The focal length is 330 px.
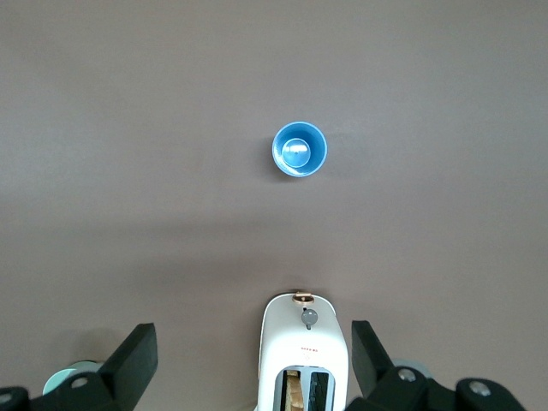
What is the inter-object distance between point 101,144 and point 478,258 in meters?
0.74

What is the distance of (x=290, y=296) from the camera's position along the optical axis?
2.008ft

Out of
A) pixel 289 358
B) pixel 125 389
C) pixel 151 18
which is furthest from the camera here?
pixel 151 18

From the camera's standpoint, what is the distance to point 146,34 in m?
0.59

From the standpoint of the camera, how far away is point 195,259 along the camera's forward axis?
0.63 metres

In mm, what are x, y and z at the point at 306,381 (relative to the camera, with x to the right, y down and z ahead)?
(45, 262, 495)

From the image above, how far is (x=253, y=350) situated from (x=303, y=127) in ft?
1.44

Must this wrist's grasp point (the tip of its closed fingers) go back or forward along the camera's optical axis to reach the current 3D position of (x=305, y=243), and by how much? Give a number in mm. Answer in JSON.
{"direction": "forward", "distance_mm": 461}

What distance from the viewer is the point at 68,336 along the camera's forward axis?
0.66 metres

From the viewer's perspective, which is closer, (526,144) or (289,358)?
(289,358)

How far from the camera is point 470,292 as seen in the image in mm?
629

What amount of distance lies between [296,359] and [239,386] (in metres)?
0.25

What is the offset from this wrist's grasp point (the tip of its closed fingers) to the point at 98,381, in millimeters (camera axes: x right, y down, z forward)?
(-46, -4, -59)

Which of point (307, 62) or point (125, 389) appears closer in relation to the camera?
point (125, 389)

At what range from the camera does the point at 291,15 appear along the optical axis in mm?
579

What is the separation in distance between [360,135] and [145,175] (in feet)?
1.32

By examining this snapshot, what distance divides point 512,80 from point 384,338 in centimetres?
53.0

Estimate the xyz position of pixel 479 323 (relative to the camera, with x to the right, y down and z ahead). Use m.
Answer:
(0.393, 0.226, 0.636)

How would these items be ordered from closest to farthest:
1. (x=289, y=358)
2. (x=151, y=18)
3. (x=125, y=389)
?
(x=125, y=389) < (x=289, y=358) < (x=151, y=18)

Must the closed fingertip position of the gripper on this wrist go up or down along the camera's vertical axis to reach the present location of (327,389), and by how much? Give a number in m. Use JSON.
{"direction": "down", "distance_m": 0.217}

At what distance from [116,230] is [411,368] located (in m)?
0.63

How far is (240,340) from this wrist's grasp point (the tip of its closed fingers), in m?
0.53

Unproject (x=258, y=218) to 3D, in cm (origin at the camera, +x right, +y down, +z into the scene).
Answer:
(-3.4, 2.2, 62.2)

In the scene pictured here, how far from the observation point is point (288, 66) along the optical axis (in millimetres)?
590

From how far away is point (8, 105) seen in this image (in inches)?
23.85

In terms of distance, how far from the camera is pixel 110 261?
2.087 ft
